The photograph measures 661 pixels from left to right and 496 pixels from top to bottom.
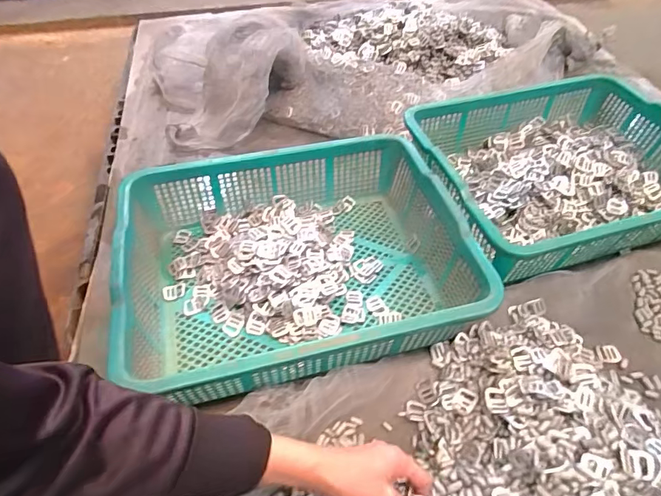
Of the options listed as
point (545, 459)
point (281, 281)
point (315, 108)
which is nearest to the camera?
point (545, 459)

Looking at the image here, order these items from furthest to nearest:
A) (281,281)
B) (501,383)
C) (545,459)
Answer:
(281,281) → (501,383) → (545,459)

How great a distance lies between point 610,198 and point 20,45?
1.84 m

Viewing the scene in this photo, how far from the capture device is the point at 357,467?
0.38m

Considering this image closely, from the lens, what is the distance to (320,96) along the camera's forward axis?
97.5cm

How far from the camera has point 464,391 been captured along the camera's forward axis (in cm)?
55.6

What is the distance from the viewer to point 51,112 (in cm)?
125.4

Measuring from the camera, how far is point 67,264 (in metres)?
0.92

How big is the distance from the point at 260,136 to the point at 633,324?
0.76 m

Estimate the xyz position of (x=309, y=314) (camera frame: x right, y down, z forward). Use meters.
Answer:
(-0.030, 0.094, 0.608)

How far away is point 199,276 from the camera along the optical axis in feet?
2.19

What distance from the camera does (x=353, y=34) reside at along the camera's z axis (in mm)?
1044

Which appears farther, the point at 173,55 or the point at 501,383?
the point at 173,55

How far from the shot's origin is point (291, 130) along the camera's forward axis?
0.96 meters

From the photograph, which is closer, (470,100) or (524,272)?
(524,272)

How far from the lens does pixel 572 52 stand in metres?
1.20

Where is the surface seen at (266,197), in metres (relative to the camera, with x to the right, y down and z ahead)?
(-0.114, -0.089, 0.754)

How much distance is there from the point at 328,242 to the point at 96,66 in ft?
3.92

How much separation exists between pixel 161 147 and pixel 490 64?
776 mm

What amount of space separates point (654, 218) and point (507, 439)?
39.9 cm

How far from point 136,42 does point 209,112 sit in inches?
18.04

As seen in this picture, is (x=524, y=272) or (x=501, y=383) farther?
(x=524, y=272)

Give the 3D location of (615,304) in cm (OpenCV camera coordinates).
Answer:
(44.6, 8.8, 67.0)
